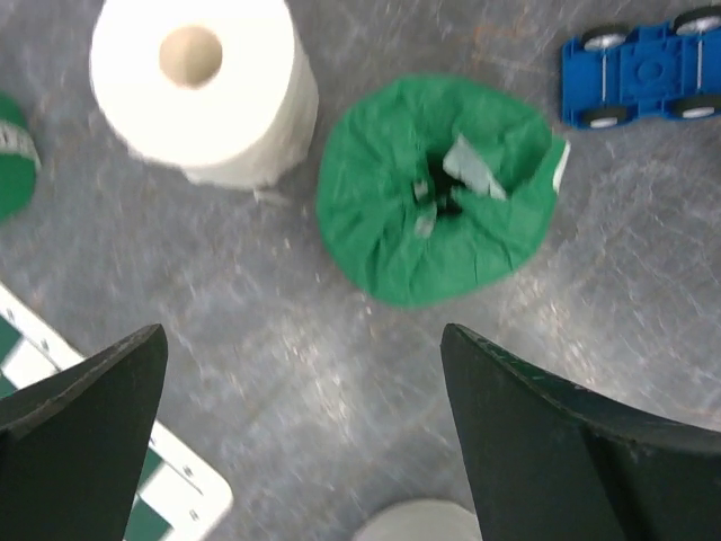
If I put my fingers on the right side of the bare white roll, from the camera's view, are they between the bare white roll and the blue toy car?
yes
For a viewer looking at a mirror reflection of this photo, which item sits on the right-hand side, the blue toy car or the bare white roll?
the bare white roll
